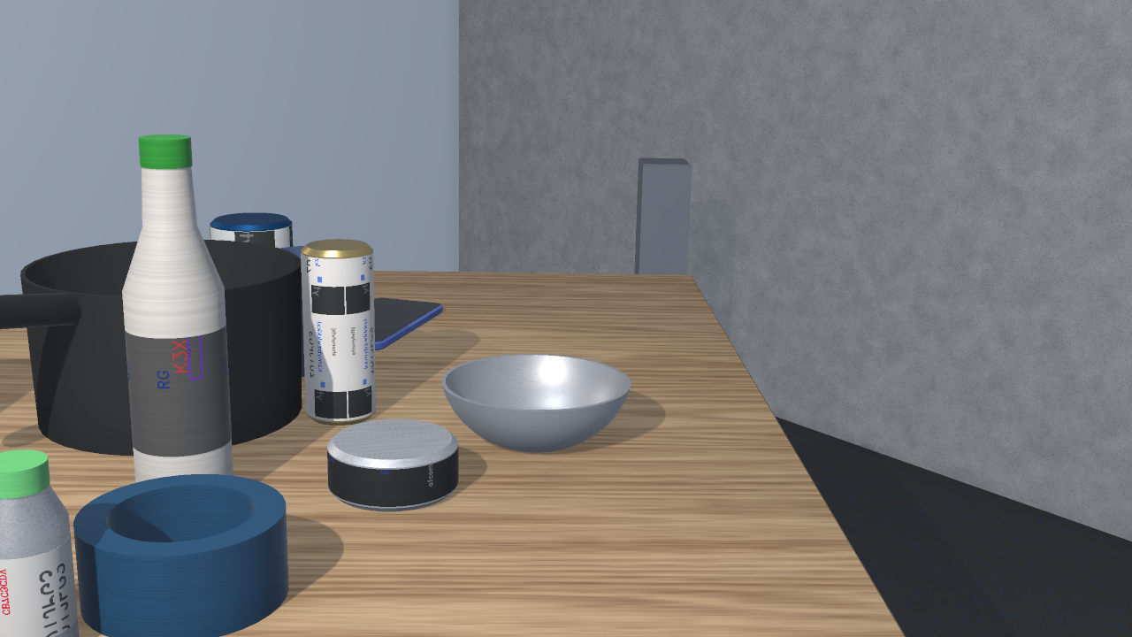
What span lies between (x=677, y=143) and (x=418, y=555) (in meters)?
3.344

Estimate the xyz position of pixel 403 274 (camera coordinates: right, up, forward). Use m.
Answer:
(-0.187, 0.050, 1.445)

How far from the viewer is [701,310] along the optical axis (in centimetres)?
131.1

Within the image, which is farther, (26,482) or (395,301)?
(395,301)

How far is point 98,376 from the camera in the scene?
86.2cm

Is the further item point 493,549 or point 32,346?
point 32,346

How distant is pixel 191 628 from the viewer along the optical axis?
0.630 m

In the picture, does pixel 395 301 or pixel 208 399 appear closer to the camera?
pixel 208 399

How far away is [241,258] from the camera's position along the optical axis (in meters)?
1.032

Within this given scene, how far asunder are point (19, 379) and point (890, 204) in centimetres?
272.1

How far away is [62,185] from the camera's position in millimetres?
3974

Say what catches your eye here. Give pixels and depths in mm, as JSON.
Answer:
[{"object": "can", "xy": [393, 464], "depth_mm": 783}]

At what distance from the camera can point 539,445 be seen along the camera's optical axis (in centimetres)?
87.8

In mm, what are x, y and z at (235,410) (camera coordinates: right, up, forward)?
(-235, -66, 896)

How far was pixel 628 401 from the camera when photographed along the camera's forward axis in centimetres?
101.7

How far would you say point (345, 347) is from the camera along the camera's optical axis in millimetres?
928

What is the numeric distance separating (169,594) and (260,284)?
31.3 centimetres

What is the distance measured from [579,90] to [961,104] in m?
1.497
